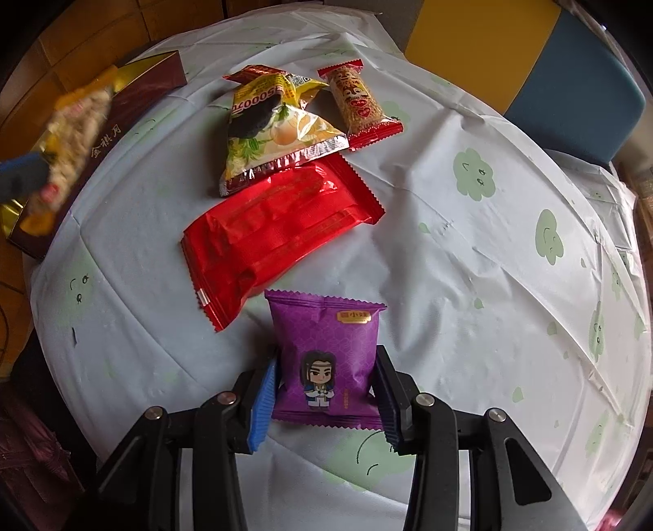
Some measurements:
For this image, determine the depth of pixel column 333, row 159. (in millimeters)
146 millimeters.
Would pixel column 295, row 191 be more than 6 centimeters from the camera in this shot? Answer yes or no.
Yes.
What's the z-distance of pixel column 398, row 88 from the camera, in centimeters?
19.4 centimeters.
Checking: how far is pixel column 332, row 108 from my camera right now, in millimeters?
176 millimeters.
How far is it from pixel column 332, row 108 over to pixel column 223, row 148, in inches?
3.9 inches.
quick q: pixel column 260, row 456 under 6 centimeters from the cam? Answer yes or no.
No.
